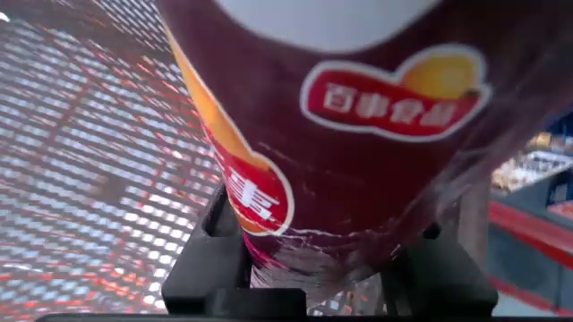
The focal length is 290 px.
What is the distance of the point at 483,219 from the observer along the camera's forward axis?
18.2cm

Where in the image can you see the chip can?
(359, 134)

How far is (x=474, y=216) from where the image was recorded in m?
0.185
